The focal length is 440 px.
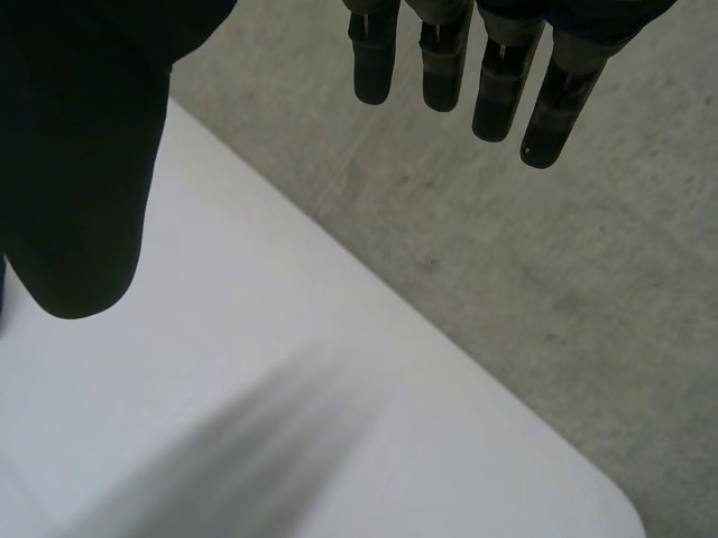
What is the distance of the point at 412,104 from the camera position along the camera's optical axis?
2.152 ft

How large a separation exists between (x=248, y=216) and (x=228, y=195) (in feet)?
0.16

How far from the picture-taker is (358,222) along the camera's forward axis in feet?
2.38

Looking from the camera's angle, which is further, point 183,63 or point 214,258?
point 183,63

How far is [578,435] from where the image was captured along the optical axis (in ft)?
2.12

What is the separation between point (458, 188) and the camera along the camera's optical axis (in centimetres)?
65.1

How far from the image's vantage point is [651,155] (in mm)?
547

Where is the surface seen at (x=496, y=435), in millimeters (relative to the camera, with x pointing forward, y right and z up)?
(545, 175, -211)

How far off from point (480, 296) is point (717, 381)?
0.31 m

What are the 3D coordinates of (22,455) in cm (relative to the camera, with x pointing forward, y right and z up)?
(24.5, -18.6, -10.7)

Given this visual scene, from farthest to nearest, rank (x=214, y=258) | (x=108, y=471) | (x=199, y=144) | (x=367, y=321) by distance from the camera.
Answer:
(x=199, y=144) → (x=367, y=321) → (x=214, y=258) → (x=108, y=471)

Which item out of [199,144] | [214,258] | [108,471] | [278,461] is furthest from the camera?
[199,144]

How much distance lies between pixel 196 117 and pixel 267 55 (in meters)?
0.18

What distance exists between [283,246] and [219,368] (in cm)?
26.7

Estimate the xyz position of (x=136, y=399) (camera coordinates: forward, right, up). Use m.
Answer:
(0.303, -0.151, -0.093)

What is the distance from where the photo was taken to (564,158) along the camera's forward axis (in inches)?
23.12

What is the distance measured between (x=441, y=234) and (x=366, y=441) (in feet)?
1.19

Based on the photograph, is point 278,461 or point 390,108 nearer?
point 278,461

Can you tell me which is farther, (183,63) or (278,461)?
(183,63)

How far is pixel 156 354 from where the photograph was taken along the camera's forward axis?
0.34 meters

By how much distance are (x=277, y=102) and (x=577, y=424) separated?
2.267 feet

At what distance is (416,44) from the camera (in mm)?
637

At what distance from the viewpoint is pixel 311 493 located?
1.065ft
